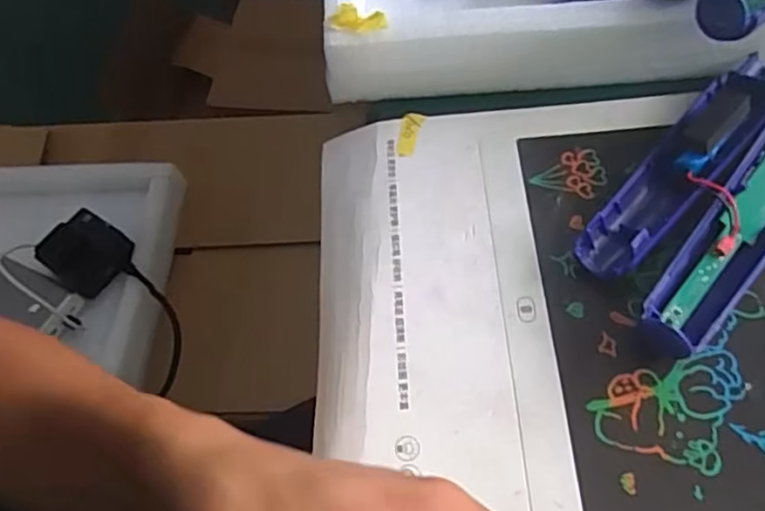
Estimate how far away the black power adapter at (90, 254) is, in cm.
67.8
